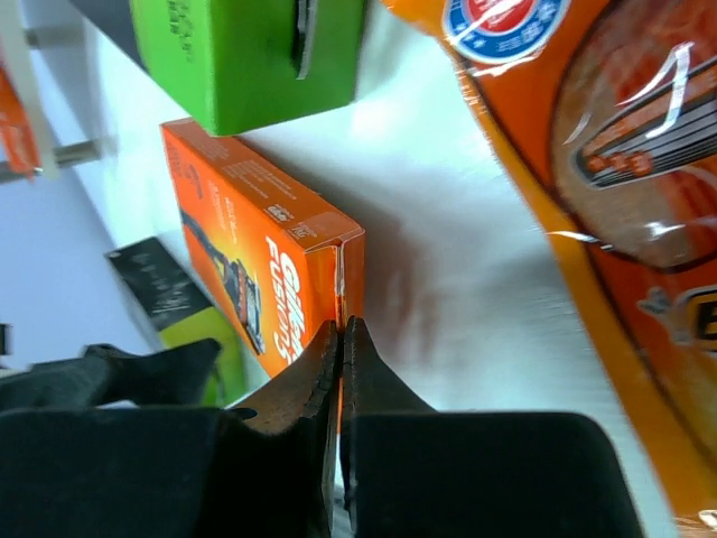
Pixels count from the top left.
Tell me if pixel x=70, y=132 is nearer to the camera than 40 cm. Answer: No.
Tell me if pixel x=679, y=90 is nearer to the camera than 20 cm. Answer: Yes.
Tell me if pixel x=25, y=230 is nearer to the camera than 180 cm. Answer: Yes.
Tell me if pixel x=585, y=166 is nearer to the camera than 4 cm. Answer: No.
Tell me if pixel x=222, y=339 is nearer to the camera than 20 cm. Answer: No.
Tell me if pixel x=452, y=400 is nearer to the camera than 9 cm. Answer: No.
